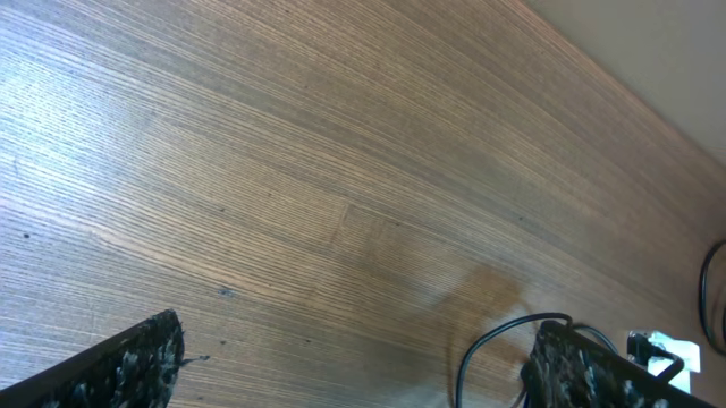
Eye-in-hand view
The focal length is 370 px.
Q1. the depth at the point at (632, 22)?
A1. 0.376m.

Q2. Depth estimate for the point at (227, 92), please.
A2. 0.283m.

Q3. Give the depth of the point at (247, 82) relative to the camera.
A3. 0.289m.

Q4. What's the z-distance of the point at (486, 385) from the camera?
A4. 0.374m.

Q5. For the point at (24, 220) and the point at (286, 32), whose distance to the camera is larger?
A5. The point at (286, 32).

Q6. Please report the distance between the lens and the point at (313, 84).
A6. 0.309m.

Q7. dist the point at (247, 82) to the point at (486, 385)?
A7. 0.366m.

